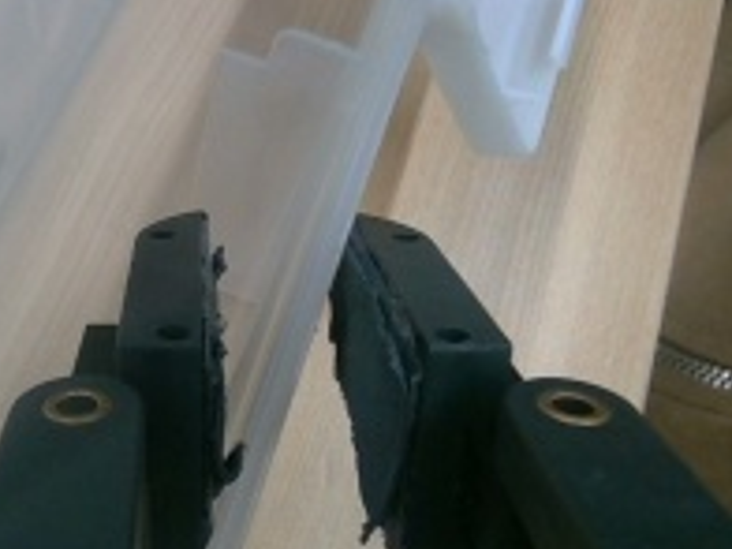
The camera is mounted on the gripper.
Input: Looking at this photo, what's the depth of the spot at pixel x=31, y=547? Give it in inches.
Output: roughly 2.1 in
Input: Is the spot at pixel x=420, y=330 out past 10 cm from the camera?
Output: no
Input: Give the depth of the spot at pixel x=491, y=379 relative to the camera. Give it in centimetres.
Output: roughly 7.8 cm
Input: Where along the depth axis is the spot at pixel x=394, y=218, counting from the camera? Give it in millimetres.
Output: roughly 211 mm
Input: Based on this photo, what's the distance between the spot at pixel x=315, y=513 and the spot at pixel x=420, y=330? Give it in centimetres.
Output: roughly 11.4 cm
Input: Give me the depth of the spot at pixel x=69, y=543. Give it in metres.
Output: roughly 0.054 m
